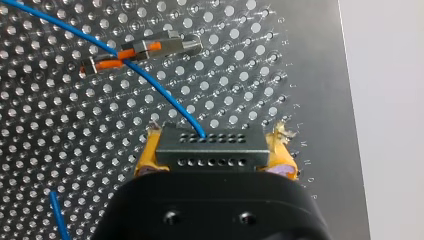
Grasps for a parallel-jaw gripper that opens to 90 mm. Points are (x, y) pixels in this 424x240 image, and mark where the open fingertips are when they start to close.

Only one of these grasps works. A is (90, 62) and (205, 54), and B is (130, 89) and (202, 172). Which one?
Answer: A

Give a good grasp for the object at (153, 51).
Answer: [[89, 79], [208, 28]]

